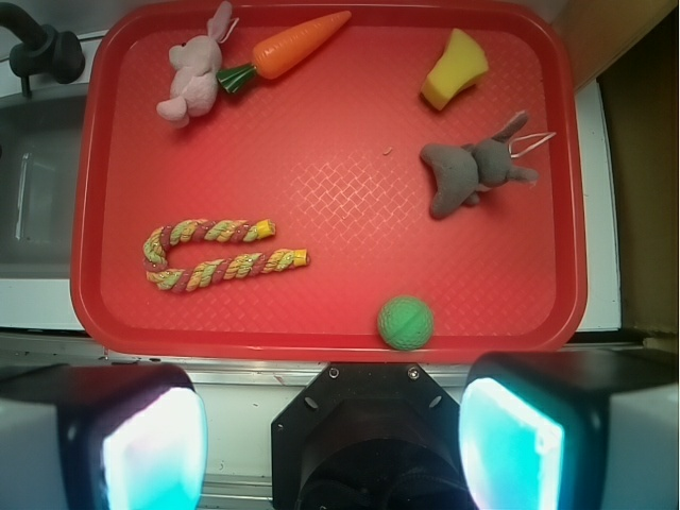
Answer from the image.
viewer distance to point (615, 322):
11 inches
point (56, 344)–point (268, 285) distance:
7 inches
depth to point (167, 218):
11 inches
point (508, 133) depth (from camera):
10 inches
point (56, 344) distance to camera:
11 inches
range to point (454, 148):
10 inches
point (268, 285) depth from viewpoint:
11 inches
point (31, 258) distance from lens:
11 inches
